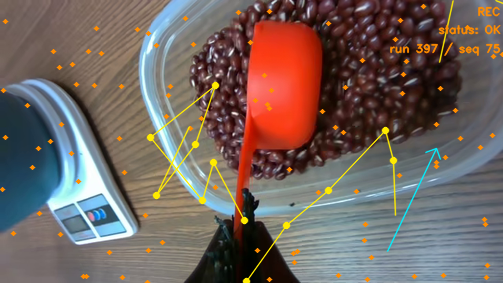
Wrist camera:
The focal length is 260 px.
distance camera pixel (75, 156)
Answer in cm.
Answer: The camera sees pixel (75, 156) at a depth of 28.3 centimeters.
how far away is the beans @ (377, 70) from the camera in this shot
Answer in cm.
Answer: The picture puts the beans @ (377, 70) at a depth of 11.7 centimeters.
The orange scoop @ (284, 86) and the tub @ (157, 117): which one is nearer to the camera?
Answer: The orange scoop @ (284, 86) and the tub @ (157, 117) differ in depth, and the closer of them is the orange scoop.
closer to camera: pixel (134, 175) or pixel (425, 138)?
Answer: Between pixel (134, 175) and pixel (425, 138), the one more in the foreground is pixel (425, 138).
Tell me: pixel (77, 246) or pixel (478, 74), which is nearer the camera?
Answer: Of pixel (77, 246) and pixel (478, 74), the shallower in depth is pixel (478, 74).
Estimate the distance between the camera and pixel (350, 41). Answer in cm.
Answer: The distance from the camera to pixel (350, 41) is 12.0 centimeters.
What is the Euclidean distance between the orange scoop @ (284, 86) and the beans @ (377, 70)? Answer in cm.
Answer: Measured in 3D, the distance from the orange scoop @ (284, 86) to the beans @ (377, 70) is 4.7 centimeters.
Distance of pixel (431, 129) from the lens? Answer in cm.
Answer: The estimated depth of pixel (431, 129) from the camera is 11.1 centimeters.
